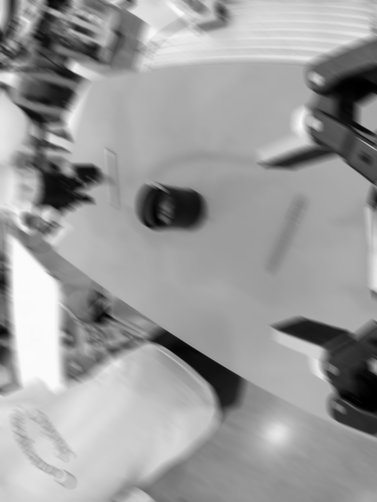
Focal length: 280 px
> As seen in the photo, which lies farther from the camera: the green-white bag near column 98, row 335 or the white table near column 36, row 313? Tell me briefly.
Looks like the green-white bag.
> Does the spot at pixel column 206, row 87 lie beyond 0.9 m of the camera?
no
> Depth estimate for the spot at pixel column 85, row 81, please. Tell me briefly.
Around 2.13 m.
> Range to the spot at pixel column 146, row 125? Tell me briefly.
Roughly 0.64 m.
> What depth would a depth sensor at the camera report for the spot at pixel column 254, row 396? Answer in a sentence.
I'd estimate 1.56 m.
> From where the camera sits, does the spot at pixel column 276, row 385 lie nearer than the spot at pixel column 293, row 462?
yes
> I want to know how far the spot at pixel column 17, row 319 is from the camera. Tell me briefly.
Around 1.28 m.
